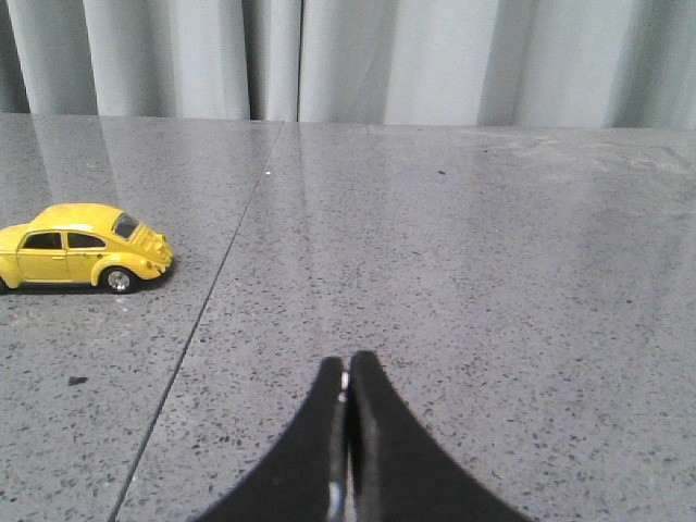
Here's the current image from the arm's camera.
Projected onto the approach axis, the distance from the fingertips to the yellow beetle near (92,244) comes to 6.9in.
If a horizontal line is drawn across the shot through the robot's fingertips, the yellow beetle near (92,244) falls above it.
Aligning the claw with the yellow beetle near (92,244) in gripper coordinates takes 5.5in left and 1.2in down.
